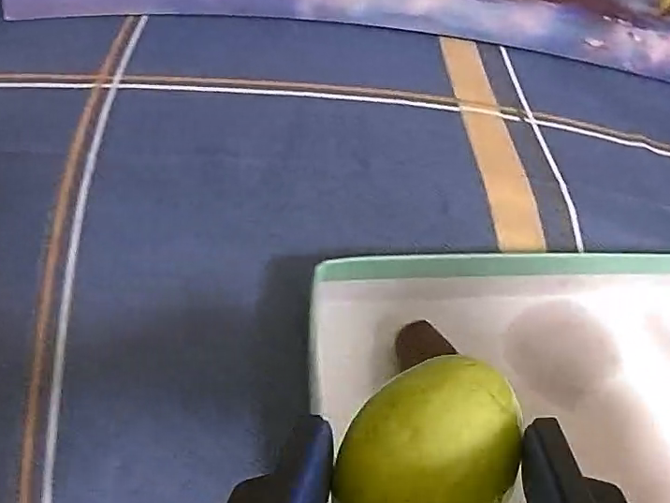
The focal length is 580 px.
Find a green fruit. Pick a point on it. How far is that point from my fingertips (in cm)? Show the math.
Where the fingertips would meet: pixel (417, 427), depth ≈ 13.1 cm
Green fruit: pixel (429, 458), depth ≈ 10.7 cm
Forward = object depth - fingertip depth = 10.7 - 13.1 = -2.4 cm
Right of the fingertips ≈ 0.2 cm
Down from the fingertips ≈ 0.0 cm
Straight-line distance = sqrt(forward^2 + right^2 + down^2) = sqrt((-2.4)^2 + 0.2^2 + 0.0^2) = 2.4 cm
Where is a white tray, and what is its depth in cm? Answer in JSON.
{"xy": [605, 344], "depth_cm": 25.9}
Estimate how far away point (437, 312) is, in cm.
24.2
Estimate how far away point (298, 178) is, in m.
0.26
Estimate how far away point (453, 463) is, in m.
0.11
